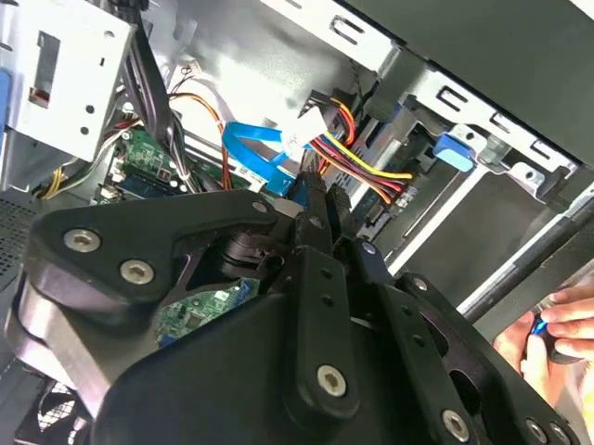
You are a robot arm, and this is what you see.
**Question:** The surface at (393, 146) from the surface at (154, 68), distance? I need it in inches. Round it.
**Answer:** A string stretched from the surface at (393, 146) to the surface at (154, 68) would measure 5 in.

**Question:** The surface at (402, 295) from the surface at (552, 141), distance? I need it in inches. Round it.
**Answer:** A string stretched from the surface at (402, 295) to the surface at (552, 141) would measure 4 in.

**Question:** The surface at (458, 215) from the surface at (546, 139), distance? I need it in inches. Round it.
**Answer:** A string stretched from the surface at (458, 215) to the surface at (546, 139) would measure 5 in.

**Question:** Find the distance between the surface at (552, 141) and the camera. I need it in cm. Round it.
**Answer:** From the viewpoint of this photo, the surface at (552, 141) is 14 cm away.

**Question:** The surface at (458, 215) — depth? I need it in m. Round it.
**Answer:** The depth of the surface at (458, 215) is 0.26 m.

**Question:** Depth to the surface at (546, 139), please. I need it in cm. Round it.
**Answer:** From the lens, the surface at (546, 139) is about 14 cm away.

